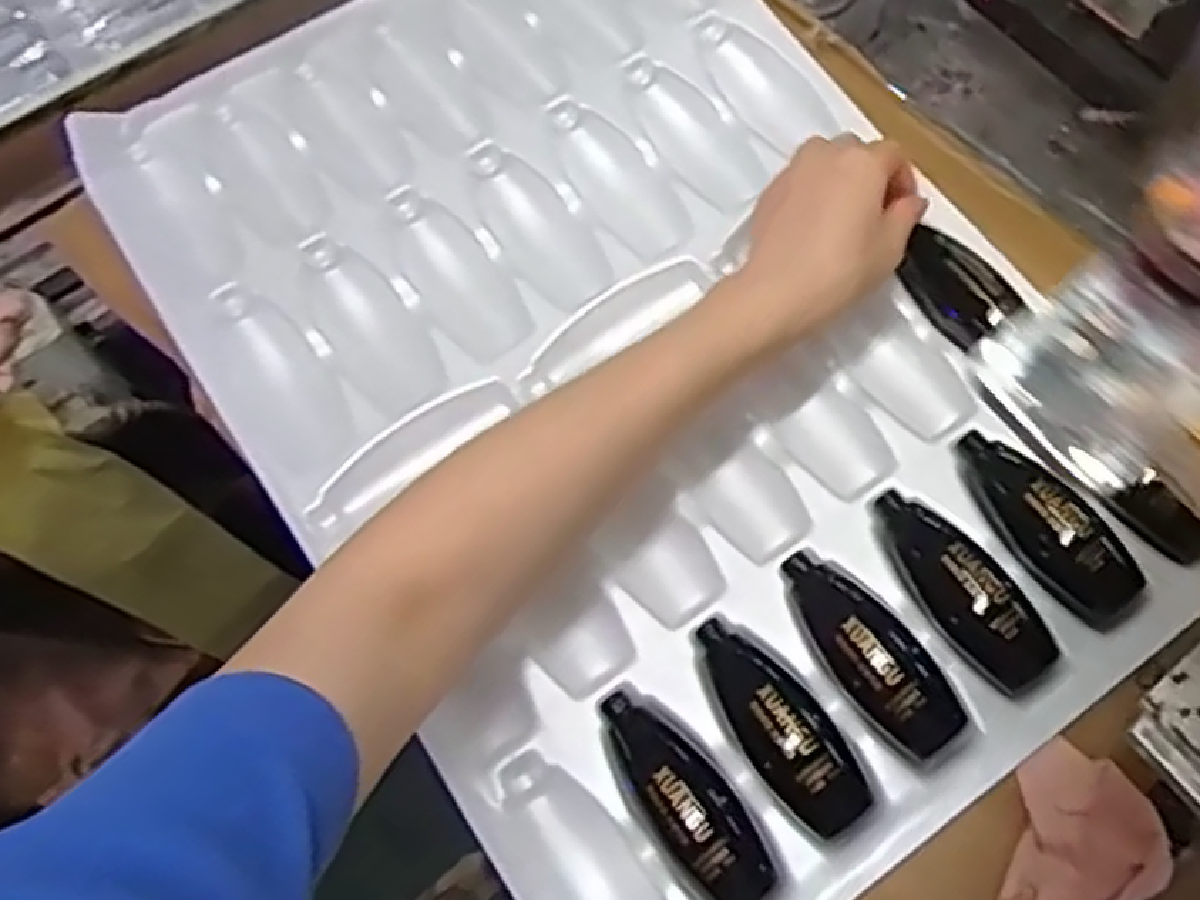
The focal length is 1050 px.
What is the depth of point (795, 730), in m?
0.431
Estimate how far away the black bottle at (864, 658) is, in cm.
45.2
